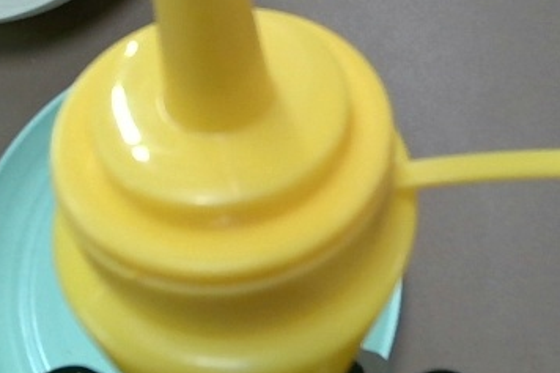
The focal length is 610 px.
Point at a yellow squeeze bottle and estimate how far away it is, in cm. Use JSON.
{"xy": [235, 222], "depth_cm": 6.5}
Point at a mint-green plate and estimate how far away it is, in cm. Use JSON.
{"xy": [18, 328], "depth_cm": 27.4}
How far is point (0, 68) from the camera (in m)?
0.34
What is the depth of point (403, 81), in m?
0.29
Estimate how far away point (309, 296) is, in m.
0.07
